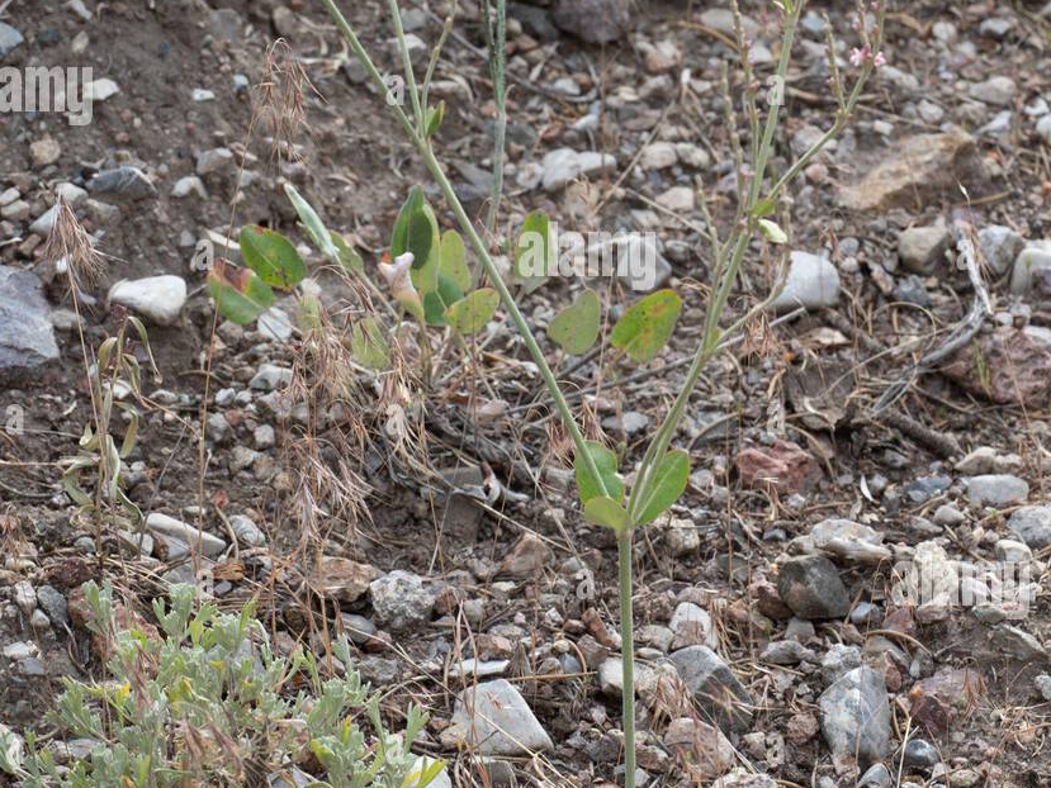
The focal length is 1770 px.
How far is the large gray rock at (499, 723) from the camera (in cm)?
268.6
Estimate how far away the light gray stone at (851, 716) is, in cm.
272.9
